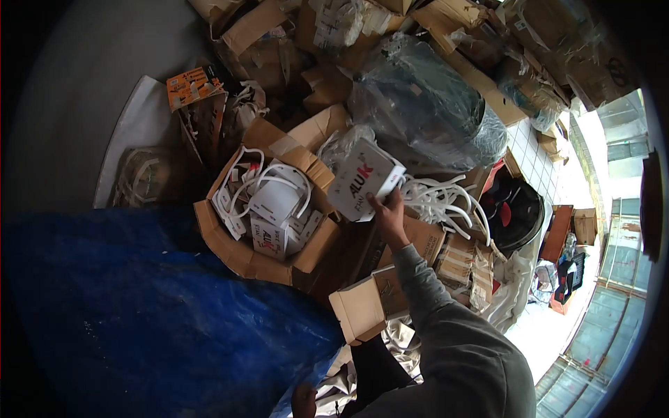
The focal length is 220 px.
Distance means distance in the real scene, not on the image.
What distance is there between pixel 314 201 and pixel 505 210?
3.081 feet

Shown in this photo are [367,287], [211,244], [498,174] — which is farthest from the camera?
[498,174]

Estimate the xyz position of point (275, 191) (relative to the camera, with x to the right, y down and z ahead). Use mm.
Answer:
(-191, -54, 709)

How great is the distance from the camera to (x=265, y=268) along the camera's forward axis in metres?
0.658

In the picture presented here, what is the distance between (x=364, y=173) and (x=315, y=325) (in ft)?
2.004

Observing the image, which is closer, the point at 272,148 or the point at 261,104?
the point at 272,148

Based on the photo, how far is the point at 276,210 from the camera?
2.156 feet

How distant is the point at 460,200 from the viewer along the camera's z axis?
0.659 meters

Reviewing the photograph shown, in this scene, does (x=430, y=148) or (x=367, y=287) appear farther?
(x=367, y=287)

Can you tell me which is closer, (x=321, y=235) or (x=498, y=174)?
(x=321, y=235)

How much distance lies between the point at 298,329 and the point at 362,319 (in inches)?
9.32

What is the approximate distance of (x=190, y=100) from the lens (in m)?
0.487

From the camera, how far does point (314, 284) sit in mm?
897

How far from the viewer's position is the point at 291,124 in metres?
0.953

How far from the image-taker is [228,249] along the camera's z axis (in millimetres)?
647

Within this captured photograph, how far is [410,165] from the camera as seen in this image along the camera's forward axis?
3.612 feet

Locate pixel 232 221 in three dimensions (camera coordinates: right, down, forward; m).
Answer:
(-0.358, 0.050, 0.713)

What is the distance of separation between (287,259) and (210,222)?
0.331 metres

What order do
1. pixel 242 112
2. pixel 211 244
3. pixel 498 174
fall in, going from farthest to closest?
pixel 498 174
pixel 242 112
pixel 211 244

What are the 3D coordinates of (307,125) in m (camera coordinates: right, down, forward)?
(-0.090, -0.296, 0.734)

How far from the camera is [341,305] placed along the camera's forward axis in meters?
0.572

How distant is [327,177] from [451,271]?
0.501 metres

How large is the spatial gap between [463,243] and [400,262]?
1.455ft
